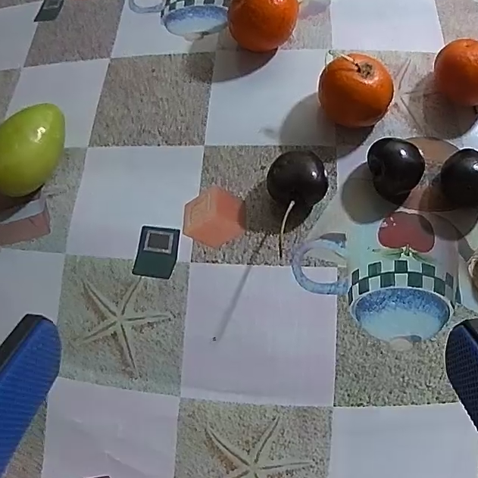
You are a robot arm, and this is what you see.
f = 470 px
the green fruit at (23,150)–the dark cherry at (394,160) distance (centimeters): 18.0
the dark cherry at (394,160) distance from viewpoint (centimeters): 20.3
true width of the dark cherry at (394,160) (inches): 1.1
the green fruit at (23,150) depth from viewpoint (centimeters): 21.6
